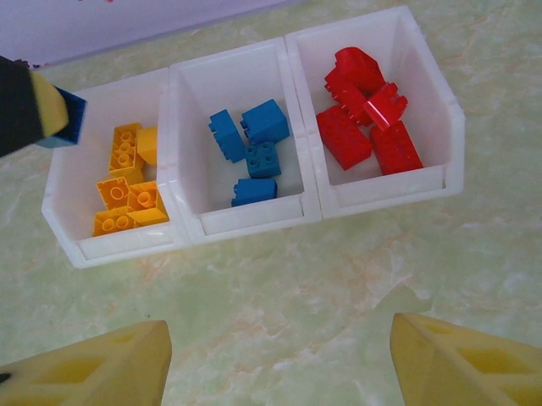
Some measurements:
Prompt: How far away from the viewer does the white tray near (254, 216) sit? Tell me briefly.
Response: Around 29.1 cm.

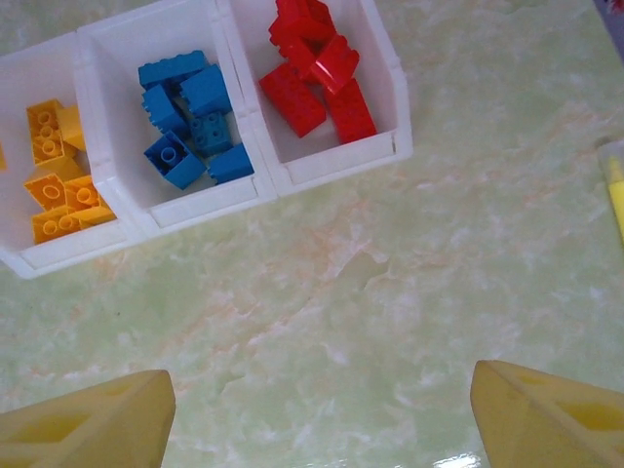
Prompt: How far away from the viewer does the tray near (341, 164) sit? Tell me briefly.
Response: Around 31.9 cm.

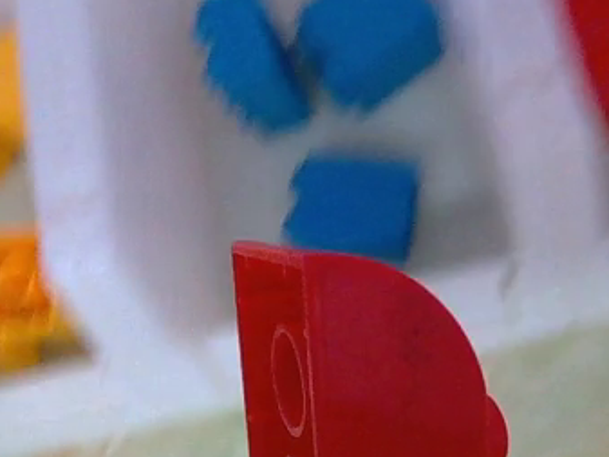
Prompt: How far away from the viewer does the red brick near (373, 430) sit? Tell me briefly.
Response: Around 6.8 cm.

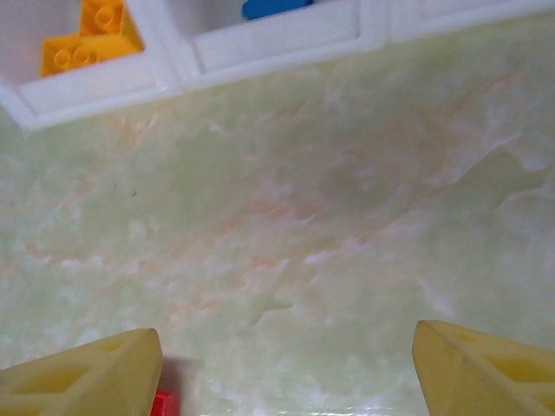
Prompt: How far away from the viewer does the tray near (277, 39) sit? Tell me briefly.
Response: Around 18.4 cm.

